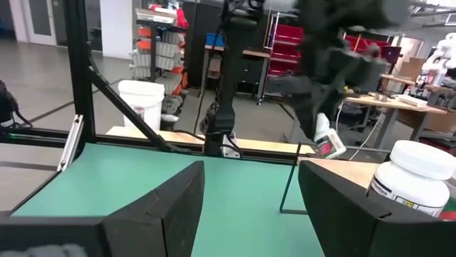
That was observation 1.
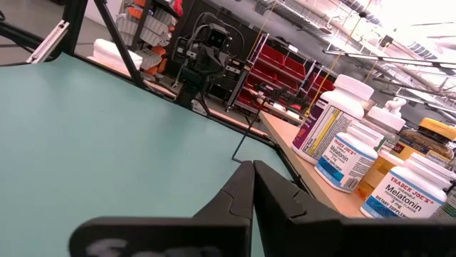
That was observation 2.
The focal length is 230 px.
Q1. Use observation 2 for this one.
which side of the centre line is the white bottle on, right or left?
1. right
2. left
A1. 1

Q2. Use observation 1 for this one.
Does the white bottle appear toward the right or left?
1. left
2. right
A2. 2

